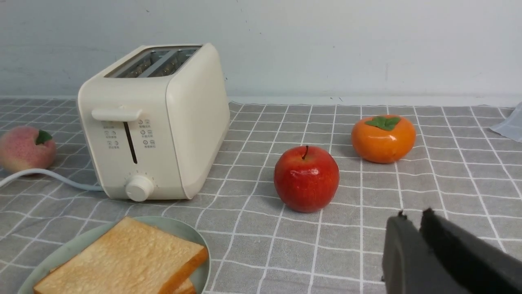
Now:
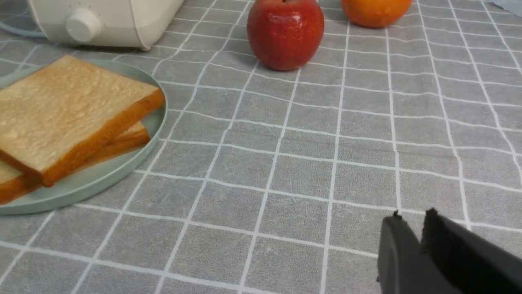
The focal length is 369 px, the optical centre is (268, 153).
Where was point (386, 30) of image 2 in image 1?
[396, 165]
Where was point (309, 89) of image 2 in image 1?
[331, 230]
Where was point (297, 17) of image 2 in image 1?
[316, 173]
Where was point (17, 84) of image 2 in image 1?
[88, 249]
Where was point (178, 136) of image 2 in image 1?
[219, 288]
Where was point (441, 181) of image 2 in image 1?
out of view
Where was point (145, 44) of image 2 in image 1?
[189, 197]
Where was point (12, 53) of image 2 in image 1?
[79, 209]
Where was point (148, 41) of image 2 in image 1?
[192, 193]
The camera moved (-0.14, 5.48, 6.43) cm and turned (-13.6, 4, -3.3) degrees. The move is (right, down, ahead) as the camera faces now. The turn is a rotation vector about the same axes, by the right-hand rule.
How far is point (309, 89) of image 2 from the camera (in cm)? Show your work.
In image 1: (331, 230)
Lens distortion: small
Corrected for the turn = (331, 230) rotated by (13.6, -4, 3.3) degrees = (302, 144)
Disparity in y = 144 - 89 = 55 px
Pixels from centre = 144 - 153 = -9 px
Depth = (focal length · move down - pixels from centre · move ahead) / disparity = (369 · 5.48 - (-9) · 6.43) / 55 = (2022.12 - (-57.87)) / 55 = 2079.99 / 55 = 37.8 cm
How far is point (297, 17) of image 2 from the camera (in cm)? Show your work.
In image 1: (316, 173)
Lens distortion: small
Corrected for the turn = (316, 173) rotated by (13.6, -4, 3.3) degrees = (292, 87)
Disparity in y = 87 - 17 = 70 px
Pixels from centre = 87 - 153 = -66 px
Depth = (focal length · move down - pixels from centre · move ahead) / disparity = (369 · 5.48 - (-66) · 6.43) / 70 = (2022.12 - (-424.38)) / 70 = 2446.5 / 70 = 35.0 cm
